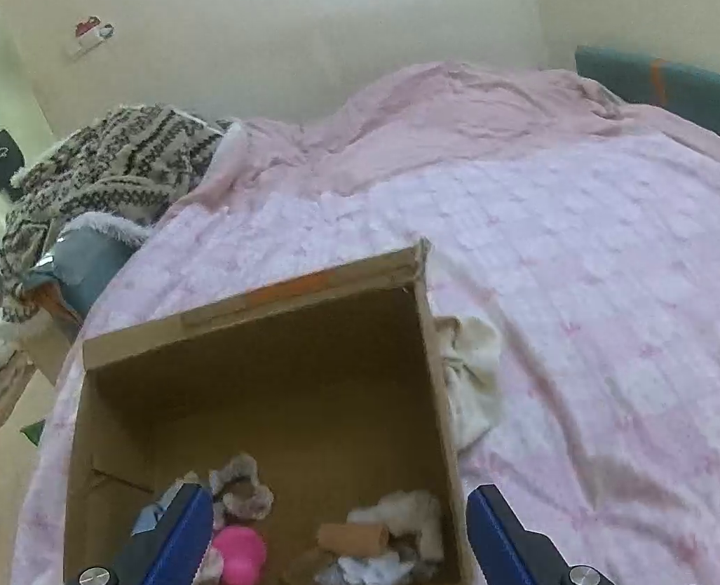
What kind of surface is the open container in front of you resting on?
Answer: It is resting on a bed covered with a pale pink and white sheet.
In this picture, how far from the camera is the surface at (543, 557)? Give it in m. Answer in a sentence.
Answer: It's about 0.07 m away.
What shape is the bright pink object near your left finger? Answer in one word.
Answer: Round
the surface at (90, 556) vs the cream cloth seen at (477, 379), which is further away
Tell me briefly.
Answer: Farther: the cream cloth seen at (477, 379)
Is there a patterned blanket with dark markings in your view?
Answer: Yes, a blanket with dark patterned bands is bunched up at the left.
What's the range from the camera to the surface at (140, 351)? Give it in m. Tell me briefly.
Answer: 0.30 m from the camera.
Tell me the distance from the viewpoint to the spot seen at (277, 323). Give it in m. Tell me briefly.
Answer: Roughly 0.29 m.
